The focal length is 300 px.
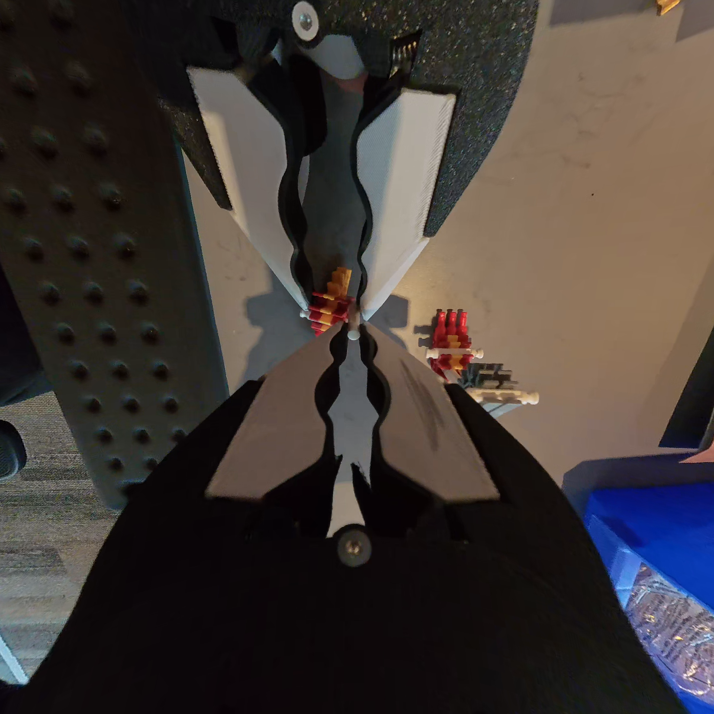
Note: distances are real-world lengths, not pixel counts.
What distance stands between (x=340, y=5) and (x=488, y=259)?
13.8 centimetres

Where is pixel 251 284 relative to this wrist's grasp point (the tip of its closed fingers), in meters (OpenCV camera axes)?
(-0.062, -0.028, 0.024)

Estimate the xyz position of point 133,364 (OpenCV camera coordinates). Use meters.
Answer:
(-0.127, 0.005, 0.170)

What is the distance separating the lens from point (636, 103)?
148mm

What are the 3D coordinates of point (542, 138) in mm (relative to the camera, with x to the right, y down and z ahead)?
(94, -111, 153)

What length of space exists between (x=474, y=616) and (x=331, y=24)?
112 mm

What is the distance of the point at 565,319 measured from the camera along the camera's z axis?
18.4cm

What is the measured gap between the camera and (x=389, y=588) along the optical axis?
1.84 inches

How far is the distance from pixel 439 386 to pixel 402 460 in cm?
3.2

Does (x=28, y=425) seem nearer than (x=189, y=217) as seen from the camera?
No

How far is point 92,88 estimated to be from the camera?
12.7 cm

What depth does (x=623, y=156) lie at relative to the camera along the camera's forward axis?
0.156 metres

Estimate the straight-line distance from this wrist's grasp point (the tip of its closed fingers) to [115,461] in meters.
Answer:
0.182

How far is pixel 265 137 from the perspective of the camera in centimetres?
8.8

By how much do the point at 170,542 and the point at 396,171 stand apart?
0.107 m

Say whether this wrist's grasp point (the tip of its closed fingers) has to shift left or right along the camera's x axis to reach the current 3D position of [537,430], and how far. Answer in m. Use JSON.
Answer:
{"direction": "right", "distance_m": 0.127}

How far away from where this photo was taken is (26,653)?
1441mm

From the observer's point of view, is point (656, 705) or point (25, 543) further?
point (25, 543)

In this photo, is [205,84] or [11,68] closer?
[205,84]

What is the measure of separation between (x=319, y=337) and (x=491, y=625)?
0.315ft

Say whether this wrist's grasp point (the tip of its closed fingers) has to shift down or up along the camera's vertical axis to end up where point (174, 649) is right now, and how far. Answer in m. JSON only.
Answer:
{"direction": "down", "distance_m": 0.054}

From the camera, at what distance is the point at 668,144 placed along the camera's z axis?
15.4 centimetres

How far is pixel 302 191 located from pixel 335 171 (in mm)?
25

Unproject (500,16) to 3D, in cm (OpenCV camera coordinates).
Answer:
(2.9, -7.0, 6.1)

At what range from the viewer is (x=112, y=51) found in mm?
123

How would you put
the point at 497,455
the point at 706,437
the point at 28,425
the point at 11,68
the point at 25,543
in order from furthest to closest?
the point at 25,543 > the point at 28,425 > the point at 706,437 > the point at 11,68 > the point at 497,455

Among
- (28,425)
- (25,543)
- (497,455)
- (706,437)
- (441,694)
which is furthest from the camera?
(25,543)
